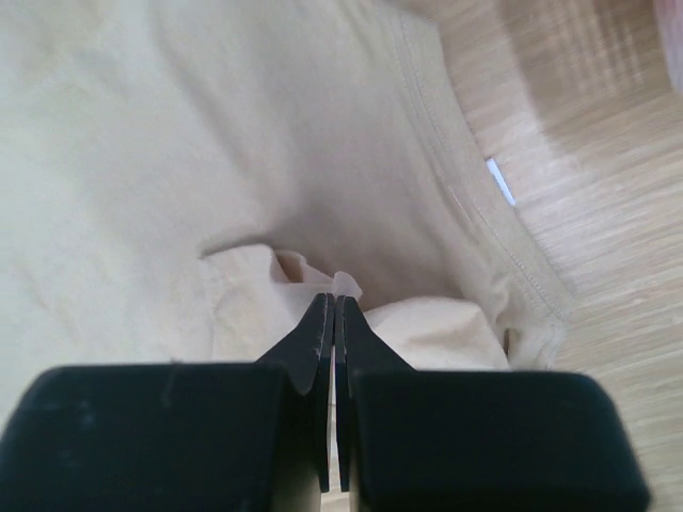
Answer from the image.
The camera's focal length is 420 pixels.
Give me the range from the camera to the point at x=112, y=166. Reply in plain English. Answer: The distance from the camera to the point at x=112, y=166 is 26.6 cm.
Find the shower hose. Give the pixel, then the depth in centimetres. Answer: I can't find the shower hose in this picture.
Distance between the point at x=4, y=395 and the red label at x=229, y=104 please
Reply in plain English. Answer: No red label in view, so I can't say.
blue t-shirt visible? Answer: no
